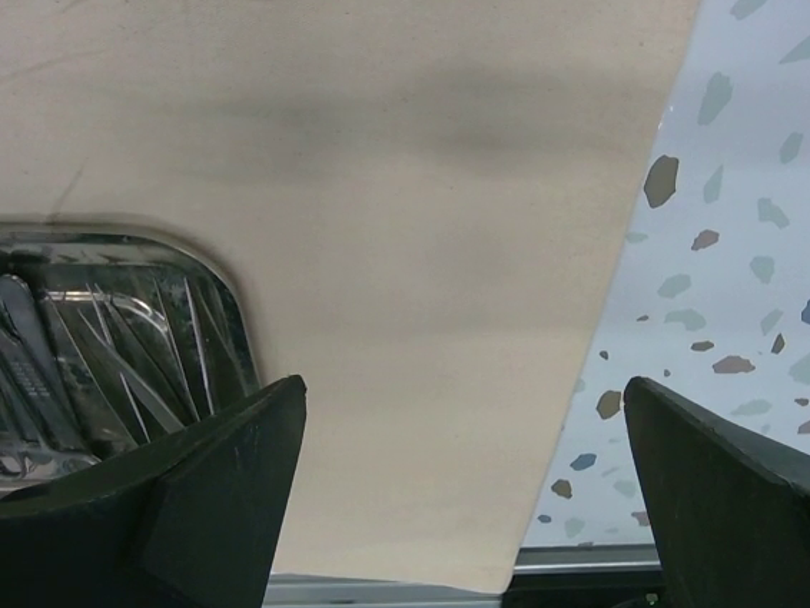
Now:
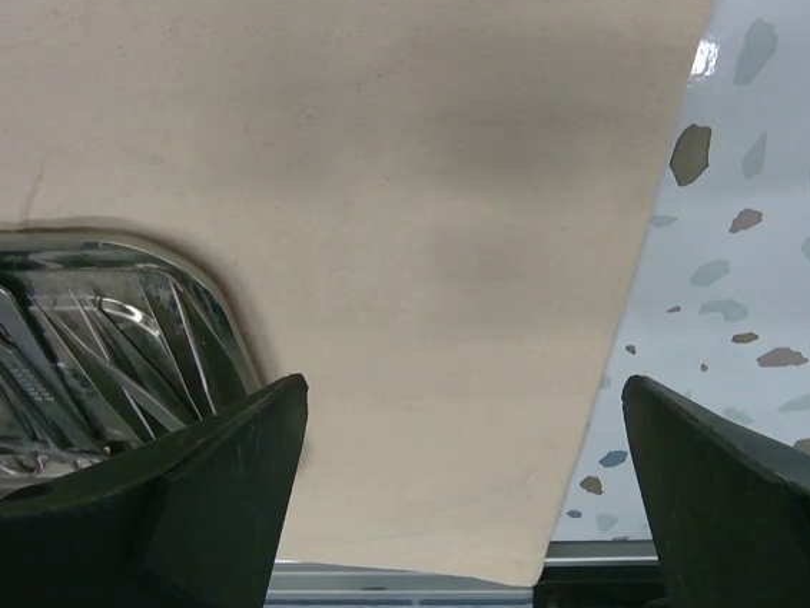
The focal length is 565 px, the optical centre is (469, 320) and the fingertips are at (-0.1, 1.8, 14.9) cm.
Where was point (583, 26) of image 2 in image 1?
[579, 68]
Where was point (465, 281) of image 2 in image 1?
[461, 286]
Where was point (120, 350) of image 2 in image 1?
[125, 346]
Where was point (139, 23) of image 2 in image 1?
[196, 41]
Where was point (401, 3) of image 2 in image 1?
[429, 40]
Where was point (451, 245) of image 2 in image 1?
[452, 252]
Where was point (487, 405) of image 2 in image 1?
[471, 407]
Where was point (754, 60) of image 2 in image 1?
[714, 105]
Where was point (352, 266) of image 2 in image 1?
[360, 269]
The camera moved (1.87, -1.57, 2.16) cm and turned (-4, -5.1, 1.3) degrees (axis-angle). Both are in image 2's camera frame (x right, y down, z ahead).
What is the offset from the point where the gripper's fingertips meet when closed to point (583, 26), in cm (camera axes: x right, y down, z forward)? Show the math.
Same point in image 1: (579, 68)
Lens distortion: small
Without the rotation = (579, 68) rotated by (4, 5.1, -1.3) degrees = (631, 10)
Shift in x = 631 − 583 = 48 px
Pixels from centre = 631 − 469 = 162 px
Depth = (focal length × move right − pixels from centre × move ahead) ÷ shift = (565 × 1.87 − 162 × 2.16) ÷ 48 = (1056.55 − 349.92) ÷ 48 = 706.63 ÷ 48 = 14.7 cm
Right of the camera = (x − centre x) × depth ÷ focal length = (583 − 469) × 14.7 ÷ 565 = 3.0 cm
Down from the camera = (y − centre y) × depth ÷ focal length = (26 − 320) × 14.7 ÷ 565 = -7.6 cm
From the fingertips = (right, down, depth) − fingertips = (3.0, -7.6, 14.7) − (-0.1, 1.8, 14.9) = (3.1, -9.4, -0.2) cm
Between the fingers? no
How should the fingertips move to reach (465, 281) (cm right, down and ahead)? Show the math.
Same point in image 1: (461, 286)
Lens distortion: small
Without the rotation = (461, 286) rotated by (4, 5.1, -1.3) degrees = (510, 246)
Shift in x = 510 − 465 = 45 px
Pixels from centre = 510 − 469 = 41 px
Depth = (focal length × move right − pixels from centre × move ahead) ÷ shift = (565 × 1.87 − 41 × 2.16) ÷ 45 = (1056.55 − 88.56) ÷ 45 = 967.99 ÷ 45 = 21.5 cm
Right of the camera = (x − centre x) × depth ÷ focal length = (465 − 469) × 21.5 ÷ 565 = -0.2 cm
Down from the camera = (y − centre y) × depth ÷ focal length = (281 − 320) × 21.5 ÷ 565 = -1.5 cm
From the fingertips = (right, down, depth) − fingertips = (-0.2, -1.5, 21.5) − (-0.1, 1.8, 14.9) = (-0.1, -3.3, 6.6) cm
Between the fingers? no
